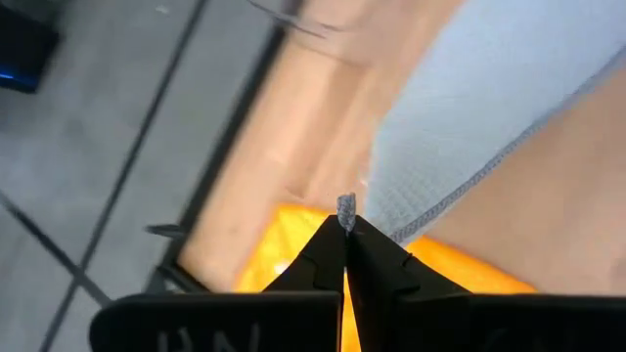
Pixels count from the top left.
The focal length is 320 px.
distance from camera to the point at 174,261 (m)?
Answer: 0.492 m
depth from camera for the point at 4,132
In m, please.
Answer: 2.373 m
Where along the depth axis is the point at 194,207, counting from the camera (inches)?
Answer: 19.3 in
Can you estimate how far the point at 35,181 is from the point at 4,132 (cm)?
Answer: 59.7 cm
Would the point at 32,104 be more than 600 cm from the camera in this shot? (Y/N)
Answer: N
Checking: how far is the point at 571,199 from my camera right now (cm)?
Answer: 32.7 cm
